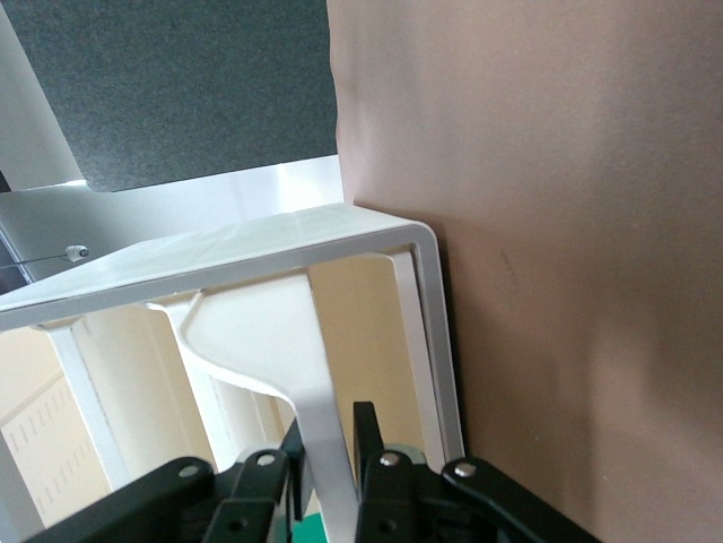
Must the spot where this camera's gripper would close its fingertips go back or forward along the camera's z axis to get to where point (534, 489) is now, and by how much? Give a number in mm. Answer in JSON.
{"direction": "forward", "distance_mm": 40}

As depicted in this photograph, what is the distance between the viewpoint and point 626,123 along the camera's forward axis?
0.360 feet

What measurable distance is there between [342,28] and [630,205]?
16.30 inches

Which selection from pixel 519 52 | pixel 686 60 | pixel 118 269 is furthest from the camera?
pixel 118 269

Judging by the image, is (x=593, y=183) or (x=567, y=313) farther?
(x=567, y=313)

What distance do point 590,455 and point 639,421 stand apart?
0.036 m

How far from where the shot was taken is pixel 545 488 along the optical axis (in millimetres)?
193

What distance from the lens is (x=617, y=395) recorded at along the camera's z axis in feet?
0.435

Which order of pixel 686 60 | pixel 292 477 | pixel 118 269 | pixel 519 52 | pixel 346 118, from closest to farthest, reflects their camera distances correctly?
pixel 686 60, pixel 292 477, pixel 519 52, pixel 118 269, pixel 346 118

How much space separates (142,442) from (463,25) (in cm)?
30.0

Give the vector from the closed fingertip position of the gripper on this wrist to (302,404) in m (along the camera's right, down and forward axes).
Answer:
(-0.010, -0.022, -0.026)

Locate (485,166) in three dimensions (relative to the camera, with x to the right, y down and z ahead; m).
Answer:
(0.053, -0.048, 0.193)

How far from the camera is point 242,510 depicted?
0.090m

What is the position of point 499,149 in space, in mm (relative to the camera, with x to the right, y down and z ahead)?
(55, -51, 177)

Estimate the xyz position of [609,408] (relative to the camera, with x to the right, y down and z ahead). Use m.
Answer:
(0.077, 0.042, 0.138)

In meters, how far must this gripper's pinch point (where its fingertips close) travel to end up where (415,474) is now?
0.054

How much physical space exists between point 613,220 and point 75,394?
0.921 feet

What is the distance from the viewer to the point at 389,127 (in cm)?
34.0

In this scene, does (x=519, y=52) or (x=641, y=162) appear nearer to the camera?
(x=641, y=162)

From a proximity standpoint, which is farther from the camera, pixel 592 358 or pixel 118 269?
pixel 118 269

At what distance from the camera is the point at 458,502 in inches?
4.17

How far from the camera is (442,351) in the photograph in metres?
0.280

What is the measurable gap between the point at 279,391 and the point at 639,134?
12.4 centimetres

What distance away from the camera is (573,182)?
0.135 metres

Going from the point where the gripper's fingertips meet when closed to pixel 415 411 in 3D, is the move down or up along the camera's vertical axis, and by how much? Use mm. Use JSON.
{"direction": "down", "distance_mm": 30}

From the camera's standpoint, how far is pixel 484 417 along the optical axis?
257mm

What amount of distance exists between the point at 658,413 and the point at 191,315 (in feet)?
0.631
